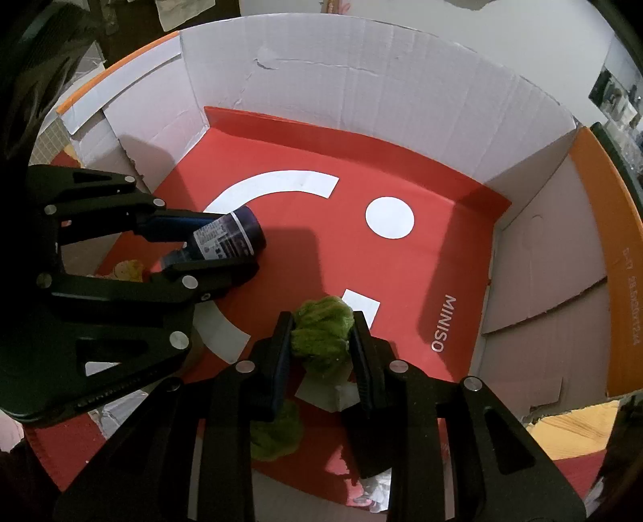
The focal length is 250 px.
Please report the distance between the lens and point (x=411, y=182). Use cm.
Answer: 16.2
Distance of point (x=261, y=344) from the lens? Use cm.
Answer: 9.7
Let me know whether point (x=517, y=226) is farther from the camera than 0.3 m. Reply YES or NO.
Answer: NO
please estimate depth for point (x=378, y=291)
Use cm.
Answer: 13.5
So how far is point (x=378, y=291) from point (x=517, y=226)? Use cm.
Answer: 10.6
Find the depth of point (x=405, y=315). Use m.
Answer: 0.128
